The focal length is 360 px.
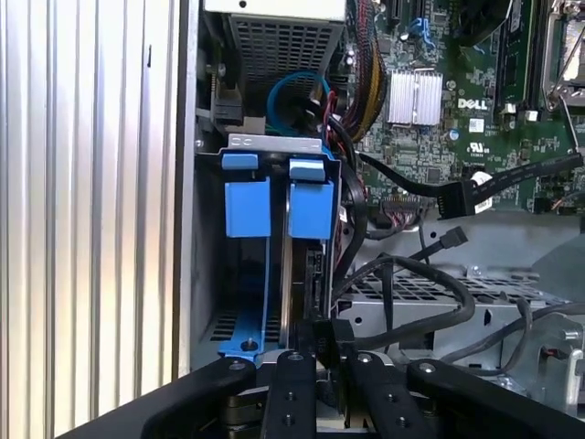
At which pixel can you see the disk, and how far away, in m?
[311,208], 0.173 m

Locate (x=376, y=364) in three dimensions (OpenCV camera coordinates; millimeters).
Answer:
(25, 43, 110)

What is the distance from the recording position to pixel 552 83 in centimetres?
31.1

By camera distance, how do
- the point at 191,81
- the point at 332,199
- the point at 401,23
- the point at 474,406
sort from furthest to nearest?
the point at 401,23
the point at 332,199
the point at 191,81
the point at 474,406

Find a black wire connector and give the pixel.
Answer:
[326, 332]

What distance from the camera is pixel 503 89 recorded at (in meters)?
0.301

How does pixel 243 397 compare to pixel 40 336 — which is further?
pixel 40 336

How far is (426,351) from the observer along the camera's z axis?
237mm

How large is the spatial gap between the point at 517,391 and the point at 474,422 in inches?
6.42

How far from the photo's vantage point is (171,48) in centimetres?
31.3

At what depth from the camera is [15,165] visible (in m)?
0.310

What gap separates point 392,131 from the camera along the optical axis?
307 millimetres

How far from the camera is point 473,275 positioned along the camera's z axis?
335 mm

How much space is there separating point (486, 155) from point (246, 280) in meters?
0.238

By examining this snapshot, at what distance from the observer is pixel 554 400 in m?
0.192

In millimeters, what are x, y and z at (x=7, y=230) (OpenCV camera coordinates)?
(-251, 6, 315)

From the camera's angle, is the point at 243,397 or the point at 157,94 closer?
the point at 243,397

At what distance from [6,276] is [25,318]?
0.134 ft

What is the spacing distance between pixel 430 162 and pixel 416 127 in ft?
0.107
